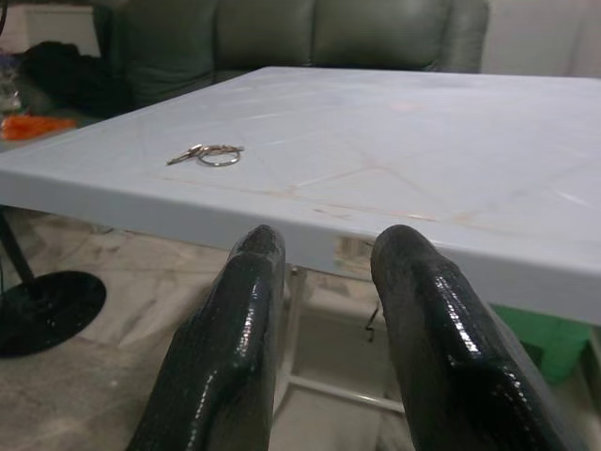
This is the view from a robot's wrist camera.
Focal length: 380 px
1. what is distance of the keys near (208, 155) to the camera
15.1 inches
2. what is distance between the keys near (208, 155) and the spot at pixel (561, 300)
12.4 inches
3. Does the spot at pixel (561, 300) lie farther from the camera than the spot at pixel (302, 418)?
no
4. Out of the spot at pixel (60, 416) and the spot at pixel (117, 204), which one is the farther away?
the spot at pixel (60, 416)
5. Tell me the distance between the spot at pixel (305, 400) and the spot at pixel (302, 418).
1.8 inches
